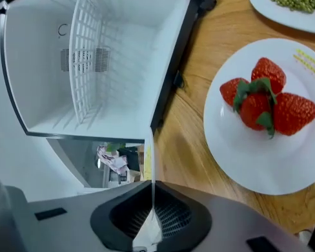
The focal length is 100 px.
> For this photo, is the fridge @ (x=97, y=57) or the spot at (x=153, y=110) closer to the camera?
The spot at (x=153, y=110) is in front.
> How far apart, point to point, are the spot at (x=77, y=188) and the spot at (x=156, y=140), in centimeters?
That's roughly 364.2 cm.
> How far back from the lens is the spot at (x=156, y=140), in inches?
The spot at (x=156, y=140) sits about 13.9 in away.
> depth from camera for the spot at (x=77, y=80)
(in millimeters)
I'd say 214 mm.
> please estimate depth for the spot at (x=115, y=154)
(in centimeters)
Somewhere near 105.8 cm.
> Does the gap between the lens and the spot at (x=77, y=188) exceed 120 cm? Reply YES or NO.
YES.
